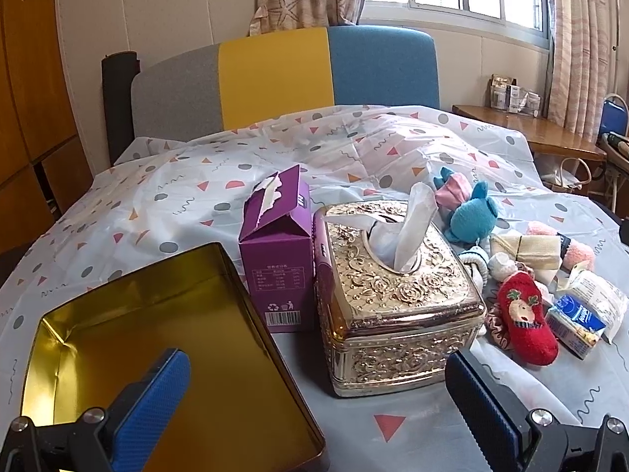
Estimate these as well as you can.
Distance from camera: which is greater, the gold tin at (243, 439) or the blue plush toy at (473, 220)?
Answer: The blue plush toy
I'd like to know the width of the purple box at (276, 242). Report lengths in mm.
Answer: 60mm
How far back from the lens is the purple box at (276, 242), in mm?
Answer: 245mm
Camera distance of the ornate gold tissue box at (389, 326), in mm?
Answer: 196mm
